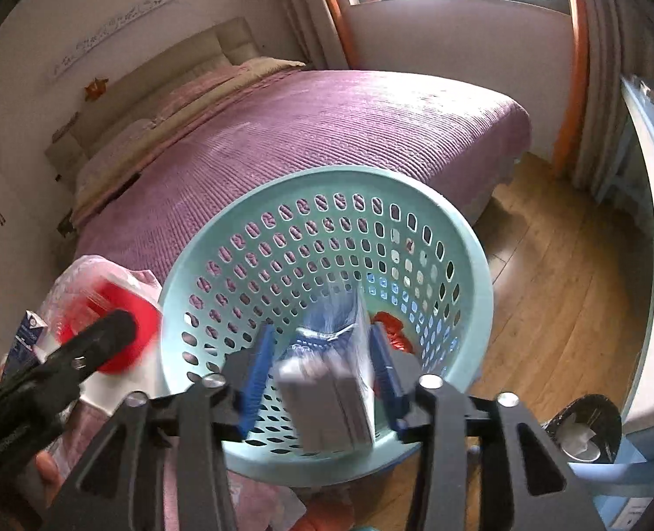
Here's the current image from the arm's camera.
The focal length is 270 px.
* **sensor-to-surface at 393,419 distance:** 72 millimeters
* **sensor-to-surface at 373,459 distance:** 101 millimeters
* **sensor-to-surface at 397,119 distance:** 647 millimeters
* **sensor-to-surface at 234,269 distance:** 286 millimeters
